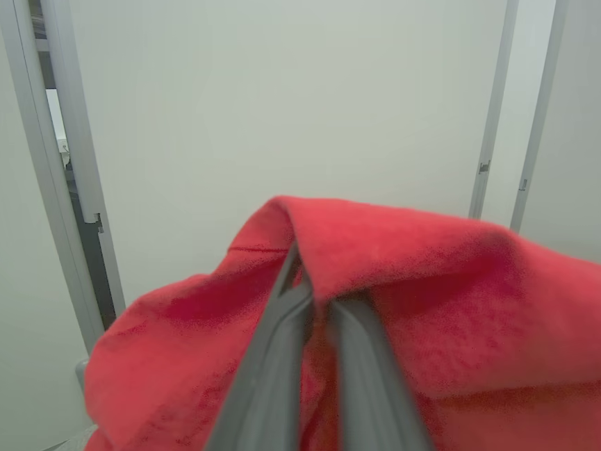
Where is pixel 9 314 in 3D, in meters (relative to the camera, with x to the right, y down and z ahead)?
(-0.446, 0.137, 0.531)

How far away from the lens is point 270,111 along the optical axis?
636 mm

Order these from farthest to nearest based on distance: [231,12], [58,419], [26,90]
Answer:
[58,419]
[231,12]
[26,90]

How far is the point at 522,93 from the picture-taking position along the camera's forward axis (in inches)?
35.05

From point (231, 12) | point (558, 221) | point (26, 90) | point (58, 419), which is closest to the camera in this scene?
point (26, 90)

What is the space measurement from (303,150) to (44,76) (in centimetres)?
42.4

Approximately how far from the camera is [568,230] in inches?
33.52

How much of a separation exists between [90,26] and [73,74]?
69mm

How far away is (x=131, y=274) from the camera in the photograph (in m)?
0.61

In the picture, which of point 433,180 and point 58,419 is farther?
point 433,180

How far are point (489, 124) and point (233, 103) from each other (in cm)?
80.2

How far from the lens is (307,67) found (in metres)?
0.64

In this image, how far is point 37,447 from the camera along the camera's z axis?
0.62m

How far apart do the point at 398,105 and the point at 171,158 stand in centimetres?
51.8

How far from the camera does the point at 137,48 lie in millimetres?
502

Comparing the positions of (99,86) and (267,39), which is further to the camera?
(267,39)

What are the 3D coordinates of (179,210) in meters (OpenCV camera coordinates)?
(-0.214, -0.027, 0.617)

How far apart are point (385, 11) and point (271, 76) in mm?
291

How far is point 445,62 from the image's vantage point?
0.81 m

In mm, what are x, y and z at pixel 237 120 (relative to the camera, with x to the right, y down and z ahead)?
(-112, -186, 612)

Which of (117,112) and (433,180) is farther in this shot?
(433,180)

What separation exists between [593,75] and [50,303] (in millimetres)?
1196

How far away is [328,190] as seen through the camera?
766 mm
